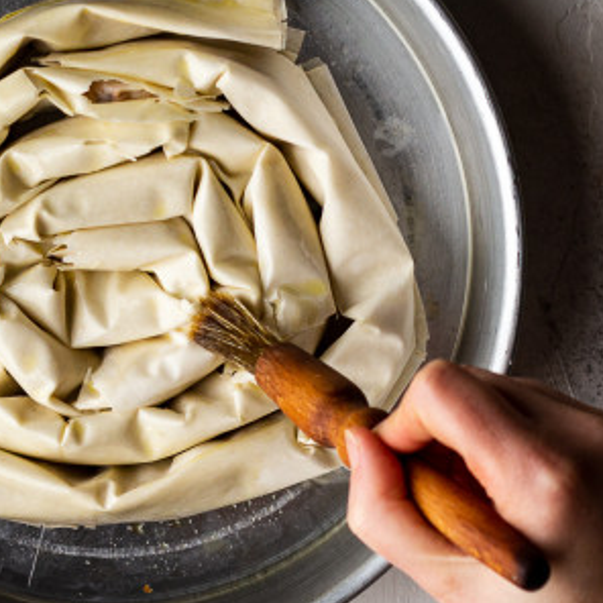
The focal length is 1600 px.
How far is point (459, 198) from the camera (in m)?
0.575
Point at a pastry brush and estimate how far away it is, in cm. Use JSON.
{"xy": [347, 412], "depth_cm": 45.6}
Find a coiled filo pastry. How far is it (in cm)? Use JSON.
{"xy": [108, 253], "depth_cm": 55.1}
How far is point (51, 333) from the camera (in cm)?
55.1
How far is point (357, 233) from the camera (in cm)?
55.1
